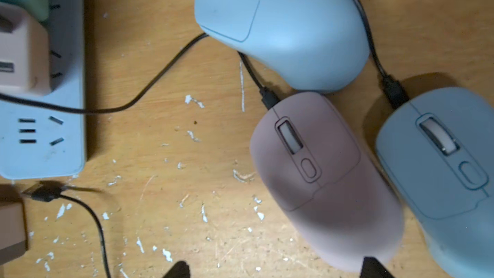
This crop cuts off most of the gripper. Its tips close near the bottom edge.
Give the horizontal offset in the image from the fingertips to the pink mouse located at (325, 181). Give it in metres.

right by 0.028 m

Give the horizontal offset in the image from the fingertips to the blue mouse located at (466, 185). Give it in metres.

right by 0.090 m

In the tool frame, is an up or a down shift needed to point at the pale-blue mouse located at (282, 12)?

up

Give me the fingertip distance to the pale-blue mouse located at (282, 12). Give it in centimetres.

11.3 cm

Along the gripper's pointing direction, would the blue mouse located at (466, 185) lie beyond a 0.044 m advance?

no

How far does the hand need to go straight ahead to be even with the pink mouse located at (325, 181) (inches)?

1.5 in

